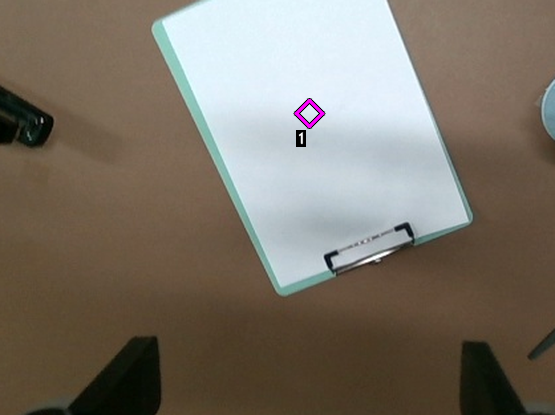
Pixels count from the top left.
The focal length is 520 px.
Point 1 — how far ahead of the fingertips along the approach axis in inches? 14.1 in.
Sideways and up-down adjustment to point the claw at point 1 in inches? Left: 0.9 in; up: 2.8 in.
